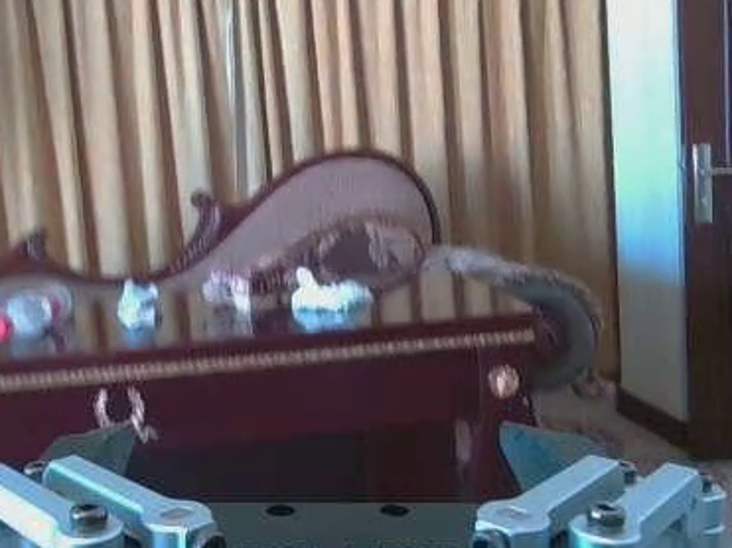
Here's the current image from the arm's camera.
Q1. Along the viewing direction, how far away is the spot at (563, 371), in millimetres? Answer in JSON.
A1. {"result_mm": 1935}

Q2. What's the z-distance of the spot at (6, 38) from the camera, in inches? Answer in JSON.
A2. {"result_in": 114.6}

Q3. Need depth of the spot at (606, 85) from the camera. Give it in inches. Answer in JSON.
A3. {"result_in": 133.6}

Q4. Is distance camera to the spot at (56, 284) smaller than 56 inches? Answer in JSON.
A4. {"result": false}

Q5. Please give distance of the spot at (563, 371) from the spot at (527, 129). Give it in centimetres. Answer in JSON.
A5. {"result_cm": 166.8}

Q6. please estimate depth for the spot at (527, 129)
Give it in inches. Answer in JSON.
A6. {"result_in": 132.1}

